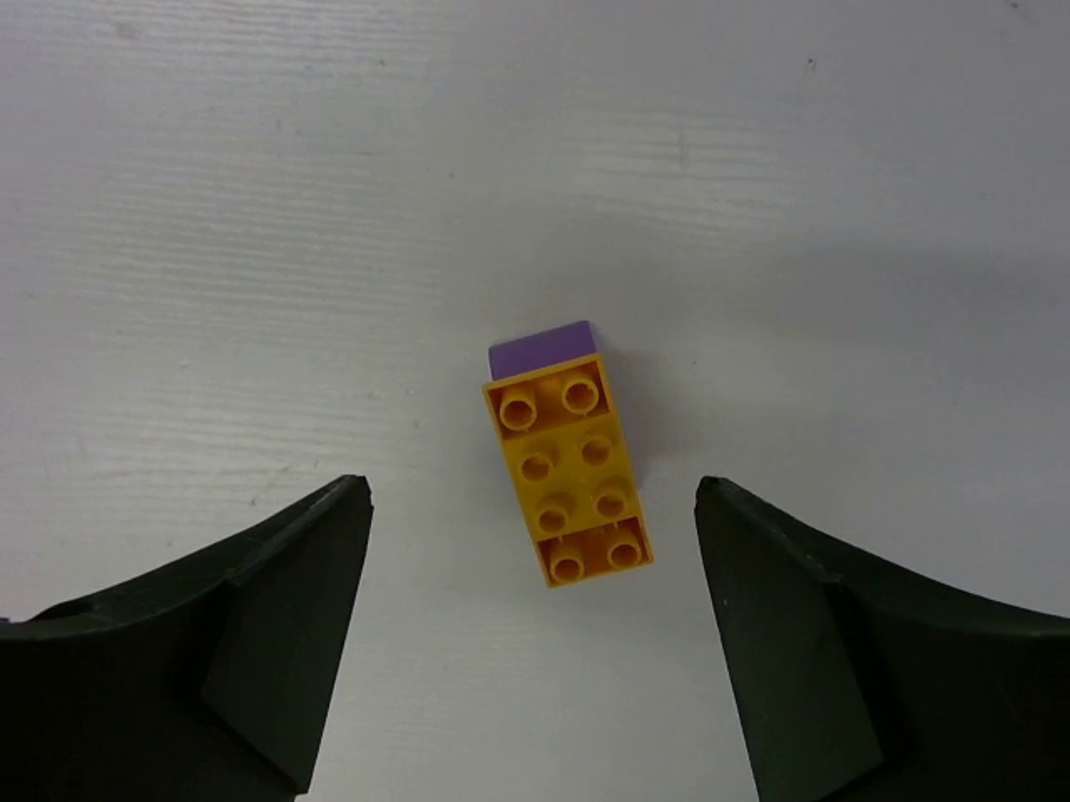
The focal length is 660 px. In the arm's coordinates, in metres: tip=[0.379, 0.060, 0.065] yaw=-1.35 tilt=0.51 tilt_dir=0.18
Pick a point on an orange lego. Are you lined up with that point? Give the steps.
Orange lego: at (569, 477)
Spot straight below the gripper: (528, 448)
Error right in the picture: about 0.011 m
Error up in the picture: about -0.009 m
Picture right, in the arm's axes = (cos(yaw), sin(yaw)) = (cos(-1.35), sin(-1.35)) = (0.219, -0.976)
Picture up, in the arm's axes = (-sin(yaw), cos(yaw)) = (0.976, 0.219)
Move = error right * picture right + error up * picture up = 0.011 * (0.219, -0.976) + (-0.009) * (0.976, 0.219) = (-0.006, -0.013) m
Goal = tip + move = (0.379, 0.060) + (-0.006, -0.013) = (0.373, 0.047) m
Distance to move = sqrt((-0.006)^2 + (-0.013)^2) = 0.014 m
Lined up (within 0.02 m)? 0.014 < 0.02, so yes
